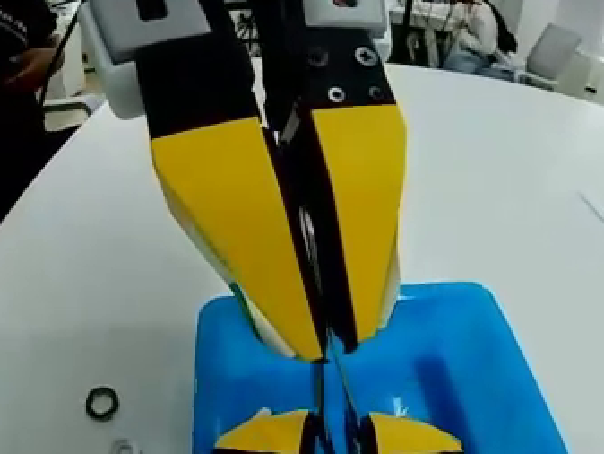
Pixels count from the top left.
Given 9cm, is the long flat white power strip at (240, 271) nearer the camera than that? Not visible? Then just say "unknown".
unknown

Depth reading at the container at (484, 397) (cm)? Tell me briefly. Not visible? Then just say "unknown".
I'd estimate 13.4cm.

